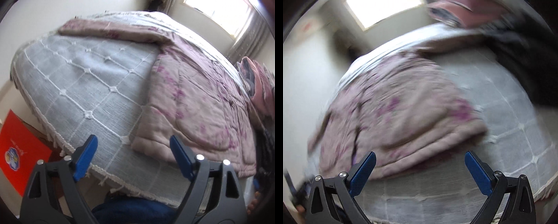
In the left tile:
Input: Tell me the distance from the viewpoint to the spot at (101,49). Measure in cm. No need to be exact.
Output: I'd say 26 centimetres.
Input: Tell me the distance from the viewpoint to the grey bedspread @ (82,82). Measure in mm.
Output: It's roughly 188 millimetres from the lens.
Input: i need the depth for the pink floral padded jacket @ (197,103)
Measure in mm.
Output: That's 191 millimetres.
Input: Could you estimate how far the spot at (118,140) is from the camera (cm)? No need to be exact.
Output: The spot at (118,140) sits about 15 centimetres away.
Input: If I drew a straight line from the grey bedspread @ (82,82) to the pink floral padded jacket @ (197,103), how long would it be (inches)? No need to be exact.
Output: It comes to 9 inches.
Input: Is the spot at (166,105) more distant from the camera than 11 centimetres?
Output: yes
